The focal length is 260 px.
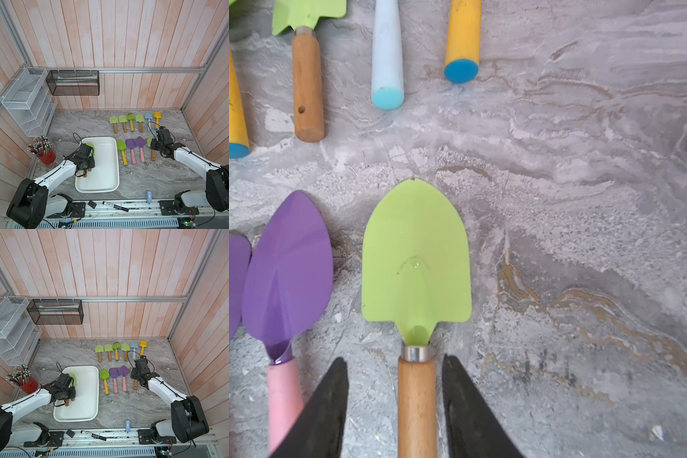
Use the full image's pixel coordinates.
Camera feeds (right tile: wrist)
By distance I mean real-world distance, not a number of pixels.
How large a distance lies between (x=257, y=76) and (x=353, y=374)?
0.25 metres

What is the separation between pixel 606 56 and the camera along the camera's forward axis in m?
0.23

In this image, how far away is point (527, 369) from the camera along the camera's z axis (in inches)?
6.99

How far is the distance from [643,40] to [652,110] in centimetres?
5.5

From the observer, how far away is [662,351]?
18.8 cm

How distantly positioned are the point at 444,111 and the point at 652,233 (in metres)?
0.16

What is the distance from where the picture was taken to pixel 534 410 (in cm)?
17.4

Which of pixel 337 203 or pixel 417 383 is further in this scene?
pixel 337 203

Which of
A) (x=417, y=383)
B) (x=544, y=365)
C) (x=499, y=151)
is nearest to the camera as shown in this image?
(x=417, y=383)

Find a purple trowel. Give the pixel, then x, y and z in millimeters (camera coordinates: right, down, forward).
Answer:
[288,269], at (-114, 25, 151)

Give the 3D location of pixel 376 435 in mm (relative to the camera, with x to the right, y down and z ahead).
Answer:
(-54, 127, 162)

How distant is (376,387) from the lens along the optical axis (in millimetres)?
167

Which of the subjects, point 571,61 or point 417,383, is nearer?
point 417,383

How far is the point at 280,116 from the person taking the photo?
0.19 m

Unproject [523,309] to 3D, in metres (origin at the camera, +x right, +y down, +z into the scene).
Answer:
(0.040, 0.049, 0.184)

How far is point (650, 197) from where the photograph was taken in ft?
0.68

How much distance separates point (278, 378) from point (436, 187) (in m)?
0.16

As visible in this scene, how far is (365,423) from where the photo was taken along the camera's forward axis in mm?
162
